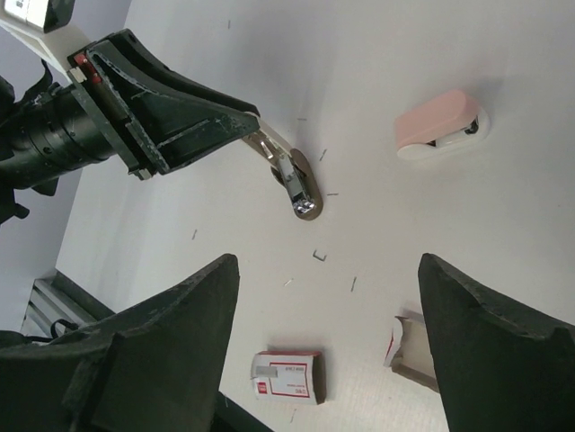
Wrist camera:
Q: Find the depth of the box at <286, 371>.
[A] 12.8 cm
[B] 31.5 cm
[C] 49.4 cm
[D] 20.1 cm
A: B
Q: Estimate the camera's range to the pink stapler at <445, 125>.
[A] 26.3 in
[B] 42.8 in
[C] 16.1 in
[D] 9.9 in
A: D
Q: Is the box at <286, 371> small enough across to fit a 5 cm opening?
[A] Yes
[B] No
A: A
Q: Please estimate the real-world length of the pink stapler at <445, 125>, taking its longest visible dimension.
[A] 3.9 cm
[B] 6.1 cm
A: B
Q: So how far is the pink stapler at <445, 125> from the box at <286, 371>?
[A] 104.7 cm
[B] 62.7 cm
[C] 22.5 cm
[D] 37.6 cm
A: C
